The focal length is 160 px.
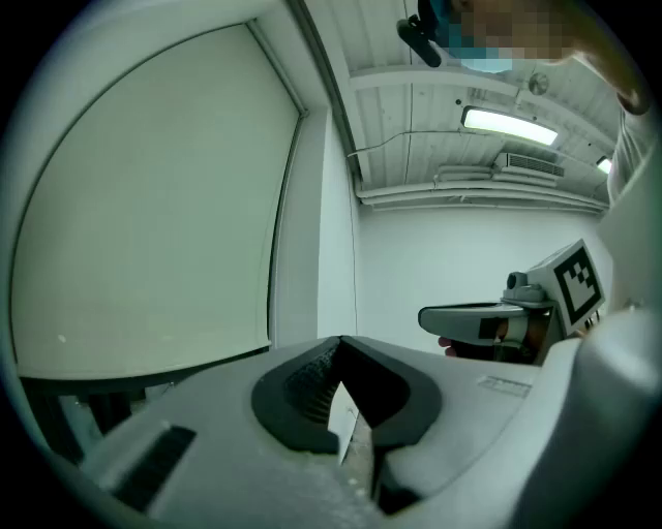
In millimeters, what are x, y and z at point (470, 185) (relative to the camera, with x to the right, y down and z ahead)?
(1558, -903, 1336)

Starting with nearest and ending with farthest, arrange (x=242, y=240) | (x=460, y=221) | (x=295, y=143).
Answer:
(x=242, y=240)
(x=295, y=143)
(x=460, y=221)

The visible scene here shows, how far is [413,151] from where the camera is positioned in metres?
1.394

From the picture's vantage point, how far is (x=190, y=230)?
305mm

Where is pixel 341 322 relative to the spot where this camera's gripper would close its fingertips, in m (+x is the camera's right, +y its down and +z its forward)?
(0.038, 0.288, 0.758)

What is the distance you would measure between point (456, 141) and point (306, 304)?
81.73 inches

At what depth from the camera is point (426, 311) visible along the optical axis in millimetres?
142

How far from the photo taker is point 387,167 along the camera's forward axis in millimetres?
1686

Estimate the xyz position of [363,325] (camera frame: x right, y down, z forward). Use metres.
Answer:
(0.352, 0.740, 1.767)

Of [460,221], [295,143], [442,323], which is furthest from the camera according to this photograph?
[460,221]

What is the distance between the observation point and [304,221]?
0.655 metres

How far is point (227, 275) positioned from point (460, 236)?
237.1 centimetres

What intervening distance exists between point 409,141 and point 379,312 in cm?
195.3

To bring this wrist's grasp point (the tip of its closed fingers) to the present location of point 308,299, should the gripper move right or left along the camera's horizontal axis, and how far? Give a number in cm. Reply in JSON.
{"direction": "left", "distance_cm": 10.3}

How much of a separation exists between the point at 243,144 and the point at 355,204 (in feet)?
4.682

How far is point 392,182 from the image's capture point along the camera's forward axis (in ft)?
6.310

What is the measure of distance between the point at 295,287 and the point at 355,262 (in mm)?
888

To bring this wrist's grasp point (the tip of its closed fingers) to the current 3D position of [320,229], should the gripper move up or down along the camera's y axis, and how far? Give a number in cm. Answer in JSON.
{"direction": "up", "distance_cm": 19.2}

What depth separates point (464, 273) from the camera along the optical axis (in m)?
1.594

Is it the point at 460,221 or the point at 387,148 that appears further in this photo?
the point at 460,221

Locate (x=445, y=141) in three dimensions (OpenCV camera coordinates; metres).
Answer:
(1.163, -1.290, 1.167)

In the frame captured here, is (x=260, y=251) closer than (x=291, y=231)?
Yes

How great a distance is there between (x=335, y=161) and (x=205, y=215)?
90.1 centimetres

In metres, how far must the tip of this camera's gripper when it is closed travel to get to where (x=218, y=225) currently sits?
0.472

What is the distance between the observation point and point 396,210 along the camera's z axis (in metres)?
1.987

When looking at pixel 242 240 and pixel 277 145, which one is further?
pixel 277 145

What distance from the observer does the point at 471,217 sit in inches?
65.57
